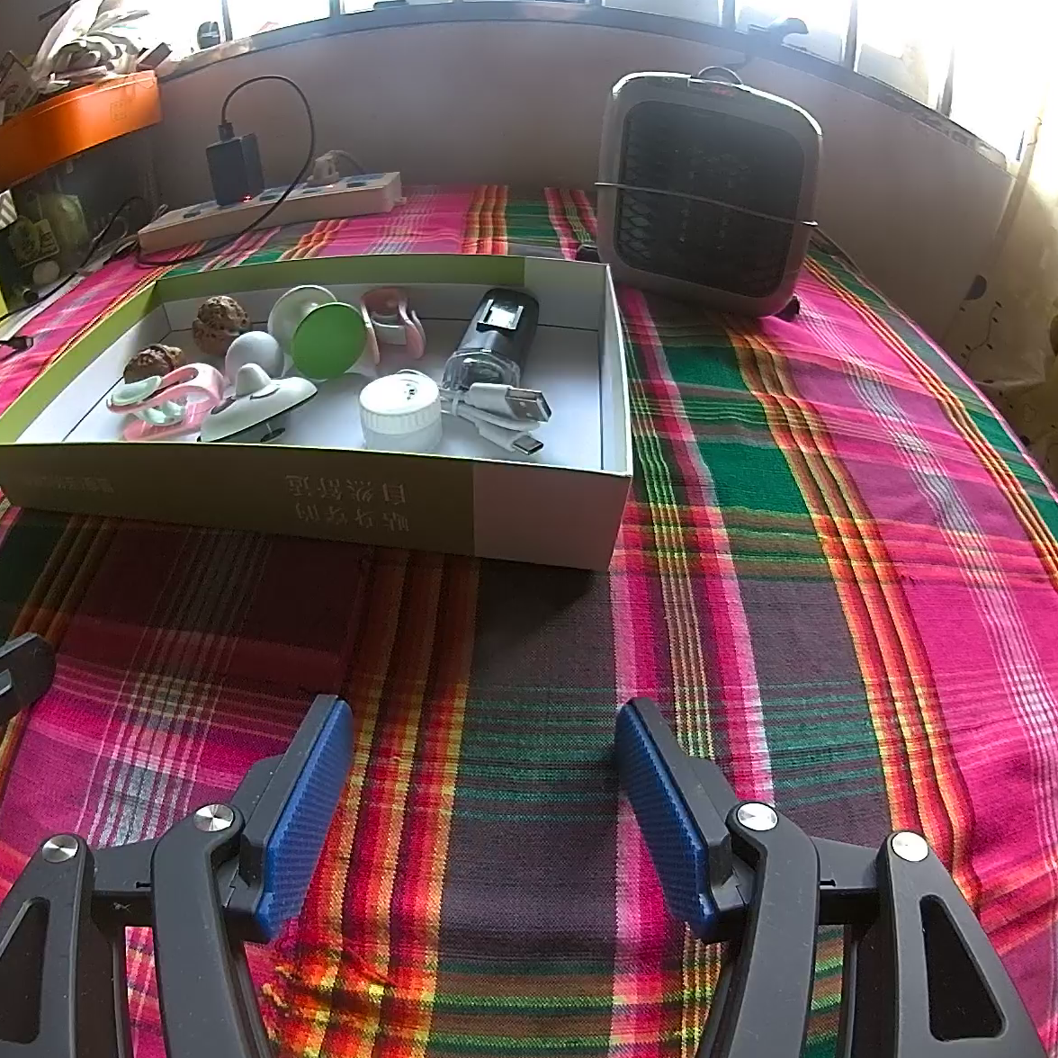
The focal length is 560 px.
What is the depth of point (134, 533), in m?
0.16
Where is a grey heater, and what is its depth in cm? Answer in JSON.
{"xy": [705, 163], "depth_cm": 20.1}
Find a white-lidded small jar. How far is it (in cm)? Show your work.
Pixel: (400, 411)
Endpoints: (360, 411), (441, 411)
Size in the image = 441 − 360 = 81 px
Actual size ≈ 2.6 cm
Depth = focal length × actual size / size in the image = 560 × 2.6 / 81 = 18.0 cm
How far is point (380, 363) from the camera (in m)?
0.22
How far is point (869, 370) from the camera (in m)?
0.23
